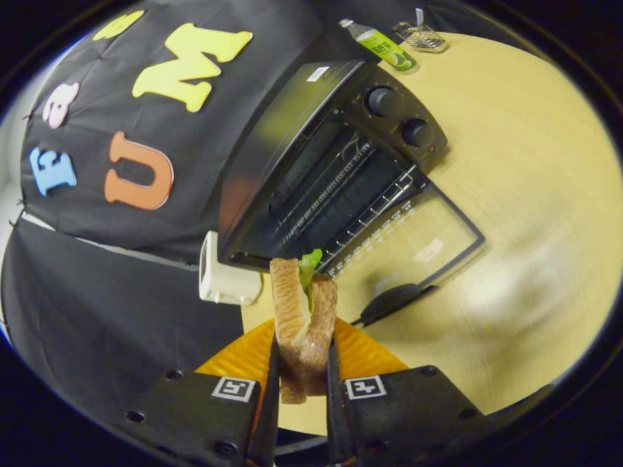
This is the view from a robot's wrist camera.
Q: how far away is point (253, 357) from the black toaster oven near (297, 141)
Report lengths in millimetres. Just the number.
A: 203
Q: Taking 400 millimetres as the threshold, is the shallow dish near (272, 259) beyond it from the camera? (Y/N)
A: no shallow dish visible
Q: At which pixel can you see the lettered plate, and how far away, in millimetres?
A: not in the image
